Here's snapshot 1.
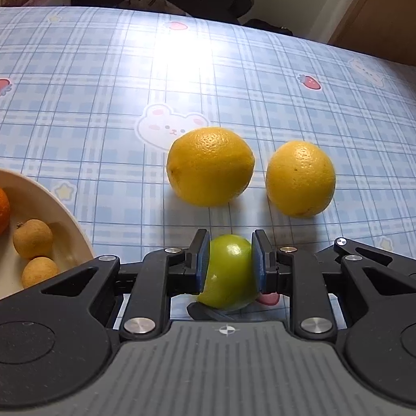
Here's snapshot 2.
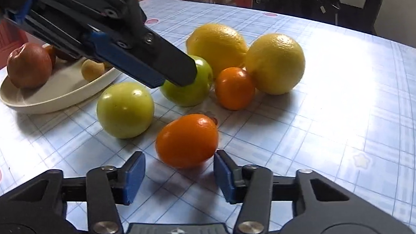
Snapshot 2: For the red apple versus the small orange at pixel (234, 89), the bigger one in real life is the red apple.
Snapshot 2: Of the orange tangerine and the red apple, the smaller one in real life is the orange tangerine.
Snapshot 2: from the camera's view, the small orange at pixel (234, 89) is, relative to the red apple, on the right.
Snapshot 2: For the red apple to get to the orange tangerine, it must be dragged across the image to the right.
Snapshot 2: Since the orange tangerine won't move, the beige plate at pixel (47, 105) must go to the right in the image to meet it.
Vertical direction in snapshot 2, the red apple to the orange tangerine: down.
